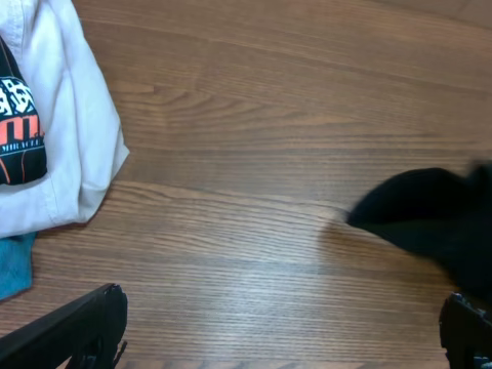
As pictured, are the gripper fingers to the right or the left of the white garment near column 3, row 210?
Right
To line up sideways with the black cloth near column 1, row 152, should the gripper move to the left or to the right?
Left
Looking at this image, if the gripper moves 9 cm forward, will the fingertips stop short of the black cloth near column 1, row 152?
Yep
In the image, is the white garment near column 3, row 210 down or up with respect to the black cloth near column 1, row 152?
Down
